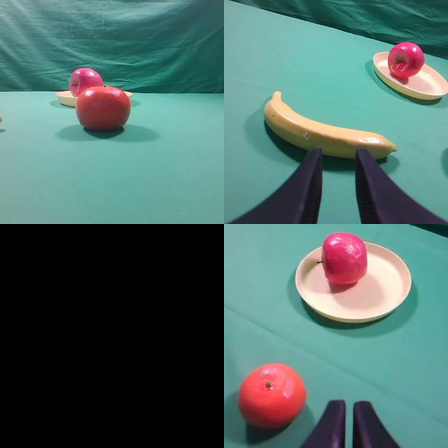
* **camera range to point x=388, y=388:** 432 mm
* **distance point x=419, y=426 to the apple at x=344, y=257:** 253 mm
* **point-to-point distance the yellow plate at x=388, y=289–point x=417, y=297:** 48 mm
* **nearer the camera, point x=417, y=297 or point x=419, y=426:** point x=419, y=426
* **true distance point x=268, y=314 to point x=265, y=298:** 36 mm
* **spatial distance point x=411, y=404 to point x=388, y=388:** 34 mm
* **camera depth of the apple at x=344, y=257:** 482 mm
